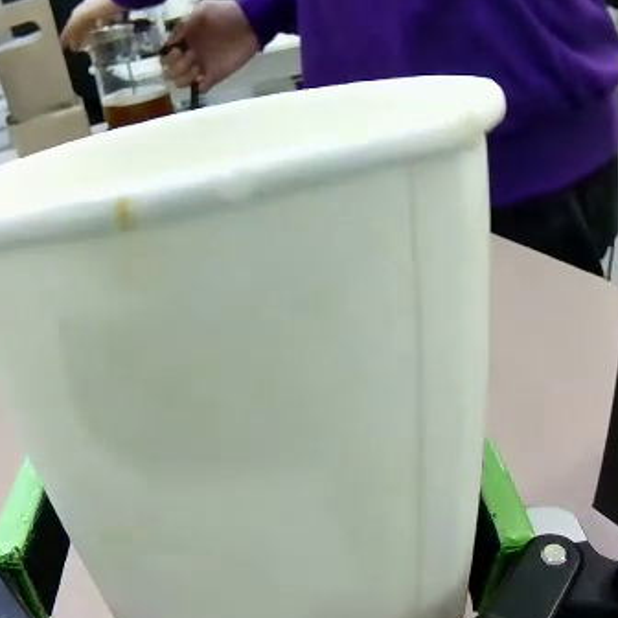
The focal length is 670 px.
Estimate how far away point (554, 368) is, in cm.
29.0
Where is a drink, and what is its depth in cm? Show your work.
Location: (129, 105)
Edges: (106, 112), (170, 95)
Size in the image = √((170 − 106)² + (112 − 95)²) = 66 px
True size ≈ 7.9 cm
Distance = focal length × true size ÷ size in the image = 670 × 7.9 ÷ 66 = 80.2 cm
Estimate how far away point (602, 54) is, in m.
0.482
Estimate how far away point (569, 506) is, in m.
0.214
